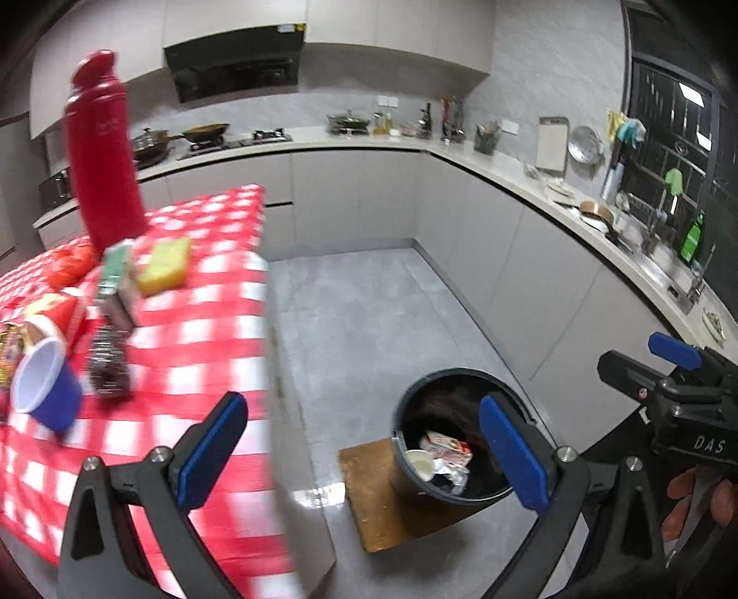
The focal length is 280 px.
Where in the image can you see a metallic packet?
[108,357]

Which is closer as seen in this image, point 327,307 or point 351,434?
point 351,434

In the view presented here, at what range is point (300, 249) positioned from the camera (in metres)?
1.888

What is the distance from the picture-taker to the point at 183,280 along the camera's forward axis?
0.912ft

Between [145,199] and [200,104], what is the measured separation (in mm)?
825

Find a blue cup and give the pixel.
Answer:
(44, 386)

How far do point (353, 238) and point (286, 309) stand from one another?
2.416 feet

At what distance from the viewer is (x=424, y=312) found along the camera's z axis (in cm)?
159.8

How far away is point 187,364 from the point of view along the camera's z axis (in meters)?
0.205

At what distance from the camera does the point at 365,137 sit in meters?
1.620

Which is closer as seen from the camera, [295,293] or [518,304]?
[518,304]

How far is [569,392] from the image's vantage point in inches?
34.90

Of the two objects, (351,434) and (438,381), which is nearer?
(438,381)

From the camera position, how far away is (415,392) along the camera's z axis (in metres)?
0.435

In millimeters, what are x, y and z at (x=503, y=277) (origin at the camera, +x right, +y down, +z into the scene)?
(686, -176, 1210)

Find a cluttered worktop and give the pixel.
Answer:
(507, 170)

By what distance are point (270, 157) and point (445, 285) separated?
1.355m

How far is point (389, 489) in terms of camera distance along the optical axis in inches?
20.35

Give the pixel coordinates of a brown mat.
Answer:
(383, 502)

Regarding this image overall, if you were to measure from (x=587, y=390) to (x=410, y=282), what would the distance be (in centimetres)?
125.0

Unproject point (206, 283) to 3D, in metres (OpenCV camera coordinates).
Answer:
(-0.174, -0.036, 0.287)

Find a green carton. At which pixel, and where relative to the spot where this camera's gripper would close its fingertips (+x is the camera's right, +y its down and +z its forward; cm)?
(118, 281), offset (-24.3, -6.8, 7.5)

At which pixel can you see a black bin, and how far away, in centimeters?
(450, 442), 53.4 centimeters
